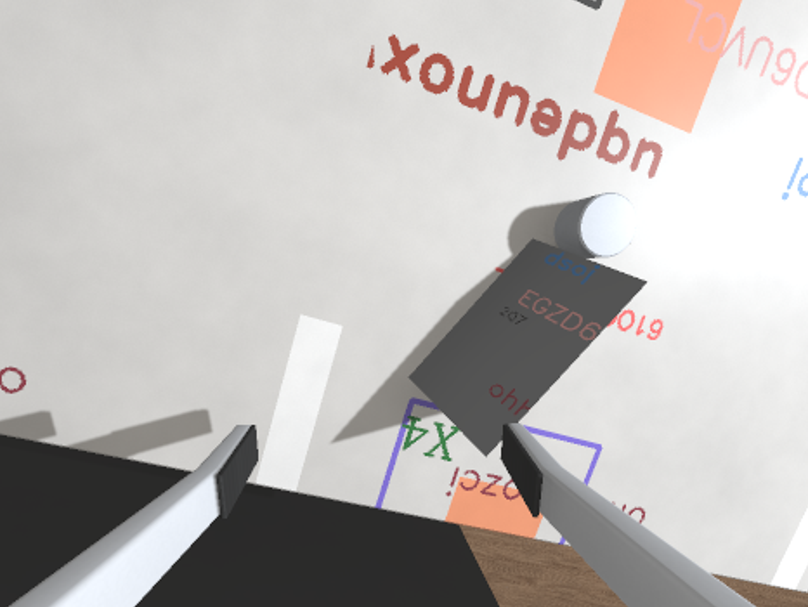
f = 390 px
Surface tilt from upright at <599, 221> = 90°
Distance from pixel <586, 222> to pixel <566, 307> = 1.8 in
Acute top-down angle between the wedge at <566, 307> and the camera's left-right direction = 48°
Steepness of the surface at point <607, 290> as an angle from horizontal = 60°
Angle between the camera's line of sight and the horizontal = 78°
